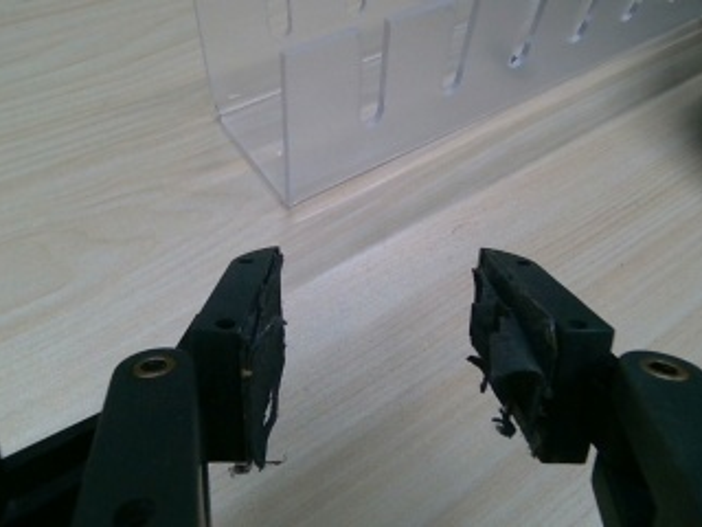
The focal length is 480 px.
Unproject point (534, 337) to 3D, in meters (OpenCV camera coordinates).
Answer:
(0.031, 0.012, 0.081)

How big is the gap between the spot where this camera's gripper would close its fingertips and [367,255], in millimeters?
68

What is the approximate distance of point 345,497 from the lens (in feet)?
0.441

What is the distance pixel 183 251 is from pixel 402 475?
10.8 centimetres

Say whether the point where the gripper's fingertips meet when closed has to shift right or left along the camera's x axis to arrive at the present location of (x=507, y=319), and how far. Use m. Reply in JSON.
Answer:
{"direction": "right", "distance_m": 0.022}

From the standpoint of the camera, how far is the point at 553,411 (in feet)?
0.250

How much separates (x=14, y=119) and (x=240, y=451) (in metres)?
0.207

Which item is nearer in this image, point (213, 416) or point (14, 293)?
point (213, 416)

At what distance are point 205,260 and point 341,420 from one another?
7.6cm

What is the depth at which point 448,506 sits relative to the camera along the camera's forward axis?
5.34 inches

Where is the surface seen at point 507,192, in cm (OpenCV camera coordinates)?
(6.7, -3.0, 20.4)

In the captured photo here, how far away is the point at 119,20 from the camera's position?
0.827 feet

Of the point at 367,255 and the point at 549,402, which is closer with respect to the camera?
the point at 549,402

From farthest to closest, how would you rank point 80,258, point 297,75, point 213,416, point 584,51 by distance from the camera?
point 584,51 > point 80,258 > point 297,75 > point 213,416

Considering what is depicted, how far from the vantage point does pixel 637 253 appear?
0.628ft

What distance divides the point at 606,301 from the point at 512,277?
10.8 centimetres

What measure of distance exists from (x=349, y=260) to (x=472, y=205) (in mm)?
59

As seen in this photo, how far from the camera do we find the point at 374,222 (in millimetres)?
189

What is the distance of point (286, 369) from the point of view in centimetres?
15.4

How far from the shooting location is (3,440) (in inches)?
5.28

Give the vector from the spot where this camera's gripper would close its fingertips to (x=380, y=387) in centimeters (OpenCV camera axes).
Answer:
(0.2, 3.2, 3.9)

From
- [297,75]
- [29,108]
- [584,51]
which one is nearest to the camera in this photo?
[297,75]

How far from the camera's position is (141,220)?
7.13 inches

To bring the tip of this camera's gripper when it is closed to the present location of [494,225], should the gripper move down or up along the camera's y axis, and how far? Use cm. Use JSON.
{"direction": "up", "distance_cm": 2.3}

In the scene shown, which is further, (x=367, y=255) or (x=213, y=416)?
(x=367, y=255)

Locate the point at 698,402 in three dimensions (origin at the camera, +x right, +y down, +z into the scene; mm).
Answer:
(45, 18, 62)

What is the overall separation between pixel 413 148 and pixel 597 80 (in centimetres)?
12.0
